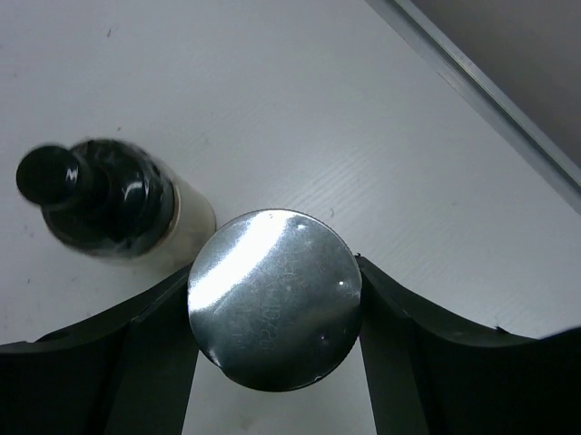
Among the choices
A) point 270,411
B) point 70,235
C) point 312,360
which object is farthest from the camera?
point 270,411

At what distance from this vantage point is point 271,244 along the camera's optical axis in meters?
0.110

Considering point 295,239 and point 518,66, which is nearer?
point 295,239

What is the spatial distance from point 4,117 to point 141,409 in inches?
12.66

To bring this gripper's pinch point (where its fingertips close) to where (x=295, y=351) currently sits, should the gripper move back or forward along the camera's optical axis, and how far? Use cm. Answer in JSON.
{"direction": "back", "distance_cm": 4.7}

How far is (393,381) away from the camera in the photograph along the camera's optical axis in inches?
3.55

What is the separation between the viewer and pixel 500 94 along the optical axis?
11.29 inches

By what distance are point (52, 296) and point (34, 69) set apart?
19.5 centimetres

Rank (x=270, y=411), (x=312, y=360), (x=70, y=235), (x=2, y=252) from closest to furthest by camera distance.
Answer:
(x=312, y=360), (x=70, y=235), (x=270, y=411), (x=2, y=252)

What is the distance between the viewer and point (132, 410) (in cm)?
7.9

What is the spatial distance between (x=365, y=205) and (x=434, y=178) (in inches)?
2.27

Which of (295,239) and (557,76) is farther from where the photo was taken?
(557,76)

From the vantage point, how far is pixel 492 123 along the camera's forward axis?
28.1cm

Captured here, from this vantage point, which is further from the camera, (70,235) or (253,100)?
(253,100)

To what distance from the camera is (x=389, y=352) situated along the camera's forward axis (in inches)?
3.63

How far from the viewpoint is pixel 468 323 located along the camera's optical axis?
81 mm

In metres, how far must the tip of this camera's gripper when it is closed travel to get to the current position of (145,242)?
0.071

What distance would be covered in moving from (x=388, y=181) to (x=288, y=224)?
18.0cm

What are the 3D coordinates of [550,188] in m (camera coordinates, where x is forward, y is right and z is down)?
(0.269, 0.197, -0.025)

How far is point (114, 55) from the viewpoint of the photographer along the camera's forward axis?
0.991ft

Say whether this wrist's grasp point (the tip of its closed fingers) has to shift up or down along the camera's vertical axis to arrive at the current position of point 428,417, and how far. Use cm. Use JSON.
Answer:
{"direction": "down", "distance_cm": 1.9}

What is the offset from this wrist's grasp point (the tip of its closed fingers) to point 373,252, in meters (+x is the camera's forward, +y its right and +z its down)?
(0.115, 0.065, 0.004)

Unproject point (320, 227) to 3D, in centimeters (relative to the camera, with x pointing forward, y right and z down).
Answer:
(11.3, 0.9, 0.2)

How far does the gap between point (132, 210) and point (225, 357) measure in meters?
0.091

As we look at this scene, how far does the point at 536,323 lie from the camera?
0.251 metres

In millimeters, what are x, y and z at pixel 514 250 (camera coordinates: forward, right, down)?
(261, 164, 22)

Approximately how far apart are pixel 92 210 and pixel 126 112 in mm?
172
